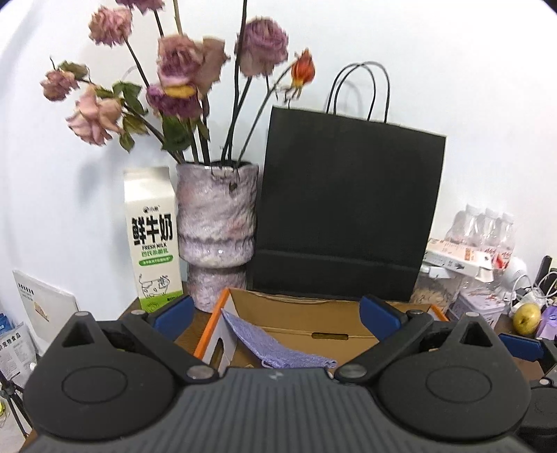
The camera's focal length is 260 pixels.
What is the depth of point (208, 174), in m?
0.325
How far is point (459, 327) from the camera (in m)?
0.073
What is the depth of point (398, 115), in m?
0.395
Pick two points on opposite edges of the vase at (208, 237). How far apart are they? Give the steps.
Actual size ≈ 11.1 cm
Opposite edges: (178, 237), (253, 237)
Apparent size = 253 - 178 = 75 px
